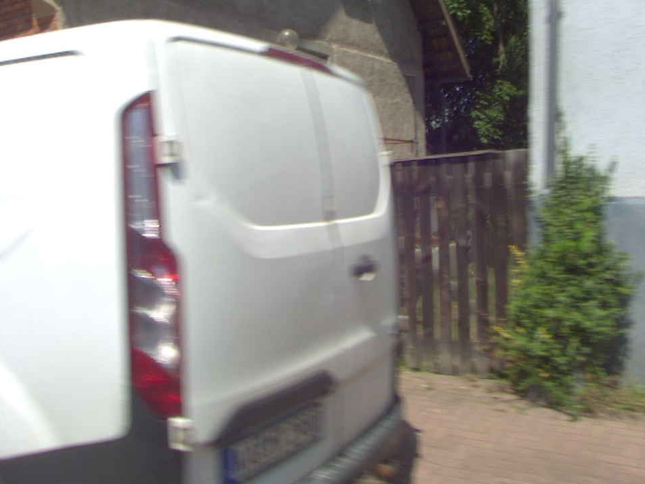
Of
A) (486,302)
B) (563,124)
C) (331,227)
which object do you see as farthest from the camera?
(486,302)

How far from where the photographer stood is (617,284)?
4258 mm

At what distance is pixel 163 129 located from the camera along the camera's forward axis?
1.94 m

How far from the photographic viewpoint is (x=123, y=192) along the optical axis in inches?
73.1

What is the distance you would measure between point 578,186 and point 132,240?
3.52 meters

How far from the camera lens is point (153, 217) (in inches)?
72.2

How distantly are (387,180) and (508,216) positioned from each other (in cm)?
215

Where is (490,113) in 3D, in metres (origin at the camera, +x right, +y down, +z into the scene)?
(4.01, -2.96, 15.86)

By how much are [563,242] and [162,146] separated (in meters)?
3.22

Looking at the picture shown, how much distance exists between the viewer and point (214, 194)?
1951 millimetres

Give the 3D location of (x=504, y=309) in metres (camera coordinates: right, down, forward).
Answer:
(1.32, 0.46, 4.92)

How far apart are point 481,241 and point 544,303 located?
82 cm

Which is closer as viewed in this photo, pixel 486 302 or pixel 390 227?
pixel 390 227

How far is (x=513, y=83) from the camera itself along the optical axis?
728 inches

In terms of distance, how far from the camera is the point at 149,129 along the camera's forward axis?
6.18 feet

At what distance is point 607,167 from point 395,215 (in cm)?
218

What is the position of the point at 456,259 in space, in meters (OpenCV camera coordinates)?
(1.02, 0.12, 5.15)

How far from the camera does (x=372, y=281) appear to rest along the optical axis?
106 inches

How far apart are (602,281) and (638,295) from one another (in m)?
0.22

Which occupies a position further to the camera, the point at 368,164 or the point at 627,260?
the point at 627,260

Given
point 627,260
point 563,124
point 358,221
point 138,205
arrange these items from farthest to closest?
point 563,124 → point 627,260 → point 358,221 → point 138,205

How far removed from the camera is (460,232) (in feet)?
16.6

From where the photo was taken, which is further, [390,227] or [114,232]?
[390,227]
